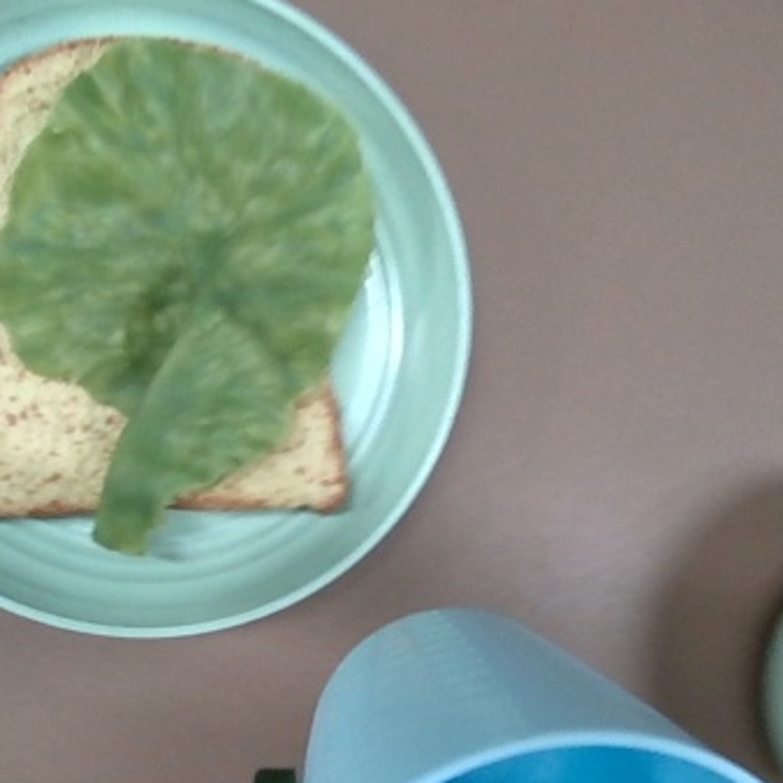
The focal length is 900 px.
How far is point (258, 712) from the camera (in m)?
0.312
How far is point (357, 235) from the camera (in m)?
0.273
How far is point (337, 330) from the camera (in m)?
0.281
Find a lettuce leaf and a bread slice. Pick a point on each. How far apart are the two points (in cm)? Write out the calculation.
Lettuce leaf: at (184, 246), depth ≈ 26.4 cm
Bread slice: at (45, 438), depth ≈ 26.6 cm
Gap in the image plane ≈ 7.0 cm
Depth gap = 26.6 - 26.4 = 0.2 cm
Distance = √(gap in the image plane² + depth gap²) = √(7.0² + 0.2²) = 7.0 cm
